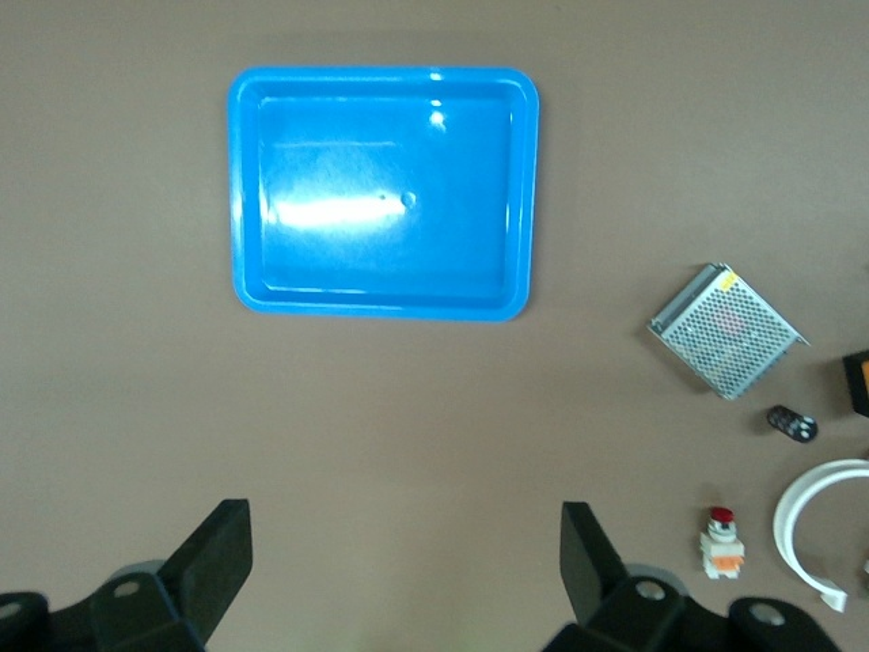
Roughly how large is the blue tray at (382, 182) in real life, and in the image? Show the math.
Physical span ≈ 33.2 cm
Edge pixels: (231, 194), (532, 194)
Span in pixels = 532 - 231 = 301 px
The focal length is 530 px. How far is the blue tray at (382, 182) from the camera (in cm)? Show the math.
Depth = focal length · physical span / span in pixels = 530 · 33.2 / 301 = 58.5 cm
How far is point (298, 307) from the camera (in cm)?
59.7
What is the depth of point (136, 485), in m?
0.68
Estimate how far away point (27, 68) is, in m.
0.60
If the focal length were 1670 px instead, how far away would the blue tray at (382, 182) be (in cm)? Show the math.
Depth = focal length · physical span / span in pixels = 1670 · 33.2 / 301 = 184.2 cm
